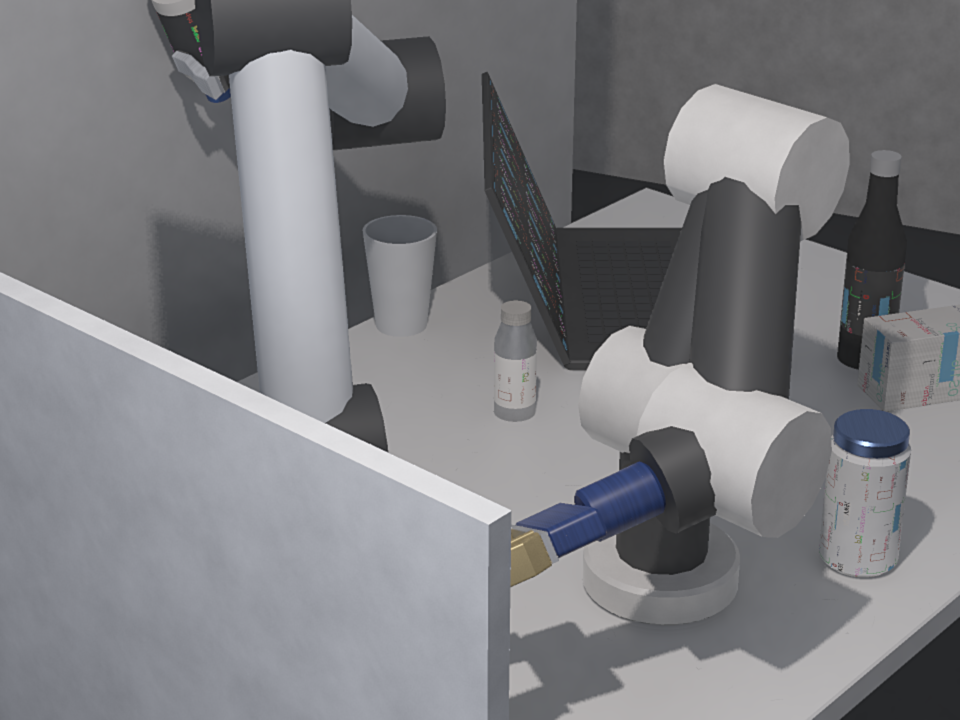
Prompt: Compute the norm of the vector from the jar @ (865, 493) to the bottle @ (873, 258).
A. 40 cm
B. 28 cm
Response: A

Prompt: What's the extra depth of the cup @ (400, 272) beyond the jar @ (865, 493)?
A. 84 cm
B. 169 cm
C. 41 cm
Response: C

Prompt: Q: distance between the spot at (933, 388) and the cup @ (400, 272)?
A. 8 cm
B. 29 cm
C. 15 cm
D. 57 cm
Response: D

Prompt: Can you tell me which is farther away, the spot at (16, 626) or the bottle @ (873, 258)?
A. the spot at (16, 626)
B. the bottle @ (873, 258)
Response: B

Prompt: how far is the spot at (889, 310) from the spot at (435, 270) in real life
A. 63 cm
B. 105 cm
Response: A

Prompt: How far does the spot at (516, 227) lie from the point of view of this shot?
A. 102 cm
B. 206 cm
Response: B

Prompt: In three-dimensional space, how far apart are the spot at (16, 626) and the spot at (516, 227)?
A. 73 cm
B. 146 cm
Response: A

